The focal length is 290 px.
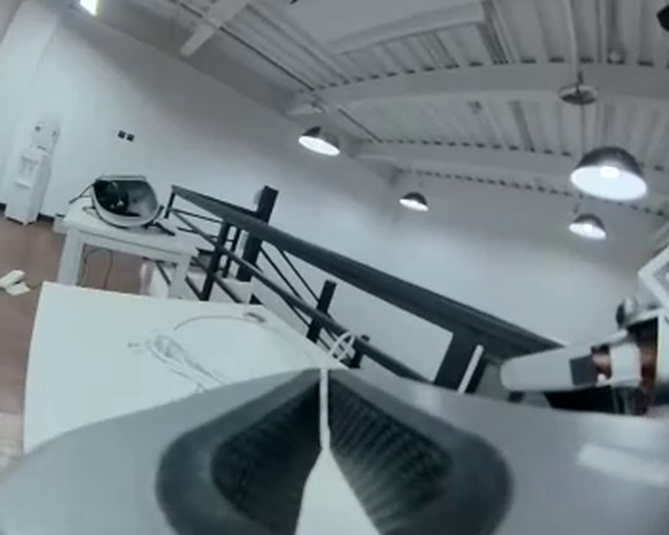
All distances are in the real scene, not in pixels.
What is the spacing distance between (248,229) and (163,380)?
105.7 cm

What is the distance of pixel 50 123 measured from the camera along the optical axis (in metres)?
2.096

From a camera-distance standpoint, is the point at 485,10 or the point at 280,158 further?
the point at 280,158

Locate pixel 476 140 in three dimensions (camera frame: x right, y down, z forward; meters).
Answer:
(2.027, -1.726, 3.634)

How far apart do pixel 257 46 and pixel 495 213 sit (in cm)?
469.6

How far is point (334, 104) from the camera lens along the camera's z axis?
3270 mm

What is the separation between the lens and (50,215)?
252.4cm

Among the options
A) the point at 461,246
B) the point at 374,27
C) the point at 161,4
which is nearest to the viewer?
the point at 374,27

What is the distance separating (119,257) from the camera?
1.651m

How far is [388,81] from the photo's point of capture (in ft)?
8.978

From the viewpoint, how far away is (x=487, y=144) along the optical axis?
3607 mm

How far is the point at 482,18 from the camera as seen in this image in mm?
1281

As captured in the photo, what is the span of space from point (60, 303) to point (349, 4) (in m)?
2.291

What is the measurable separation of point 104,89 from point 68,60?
0.573 m

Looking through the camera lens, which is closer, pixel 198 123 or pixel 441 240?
pixel 198 123

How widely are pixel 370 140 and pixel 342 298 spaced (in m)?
3.097

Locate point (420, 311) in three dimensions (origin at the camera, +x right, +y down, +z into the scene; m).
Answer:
(0.222, 0.116, 0.740)

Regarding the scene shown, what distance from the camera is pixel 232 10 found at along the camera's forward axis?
1841 mm

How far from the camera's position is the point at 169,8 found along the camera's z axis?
7.167ft

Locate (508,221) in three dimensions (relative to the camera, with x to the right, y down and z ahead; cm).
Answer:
(311.5, -75.1, 474.0)

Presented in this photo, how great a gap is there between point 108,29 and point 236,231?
9.879ft

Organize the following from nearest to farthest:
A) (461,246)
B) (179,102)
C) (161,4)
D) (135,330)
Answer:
(135,330) < (161,4) < (179,102) < (461,246)

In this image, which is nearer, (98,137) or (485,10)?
(485,10)
